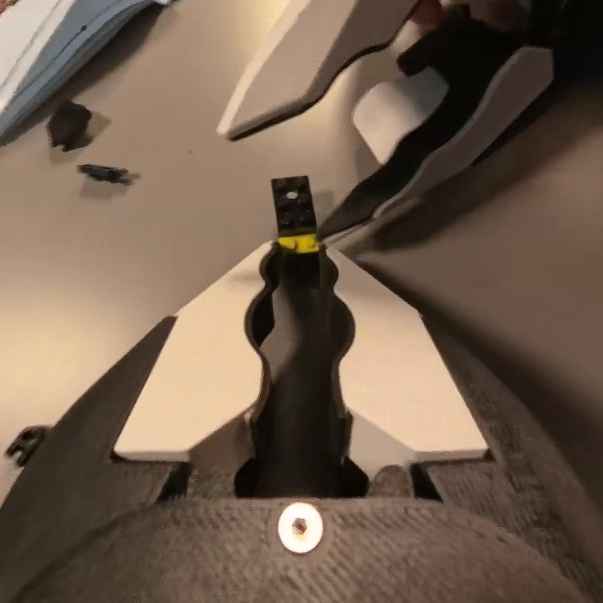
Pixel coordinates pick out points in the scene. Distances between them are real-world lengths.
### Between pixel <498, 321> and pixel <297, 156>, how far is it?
approximately 0.114 m

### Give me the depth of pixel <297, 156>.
approximately 0.167 m

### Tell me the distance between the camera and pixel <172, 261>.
approximately 0.157 m

